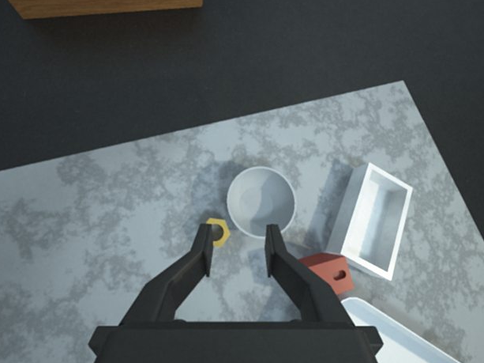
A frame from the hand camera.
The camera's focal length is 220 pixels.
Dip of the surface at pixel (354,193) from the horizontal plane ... 90 deg
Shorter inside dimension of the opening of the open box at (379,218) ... 7.6 centimeters
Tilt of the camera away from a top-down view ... 17 deg
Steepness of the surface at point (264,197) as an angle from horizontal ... 1 deg
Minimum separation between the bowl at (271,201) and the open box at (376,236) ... 8.9 centimeters
